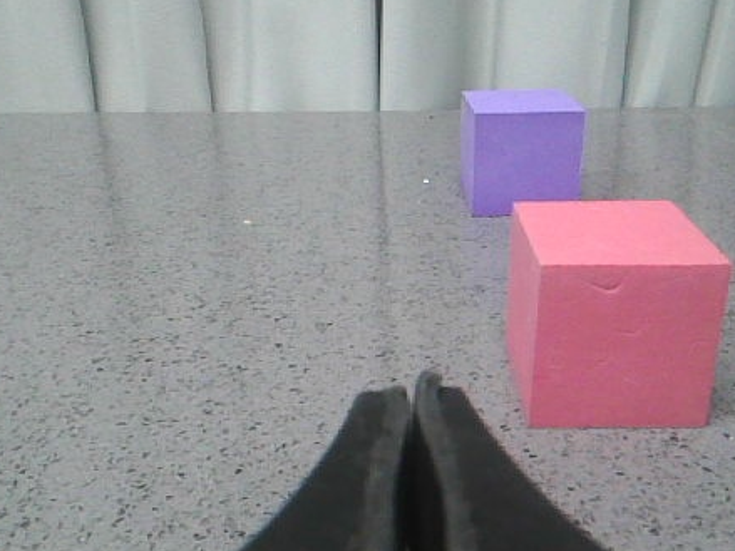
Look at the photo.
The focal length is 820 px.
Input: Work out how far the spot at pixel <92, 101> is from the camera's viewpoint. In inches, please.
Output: Somewhere near 28.2 inches.
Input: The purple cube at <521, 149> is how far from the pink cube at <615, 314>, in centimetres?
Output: Somewhere around 20.7 centimetres.
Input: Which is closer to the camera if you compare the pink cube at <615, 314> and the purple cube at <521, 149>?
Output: the pink cube
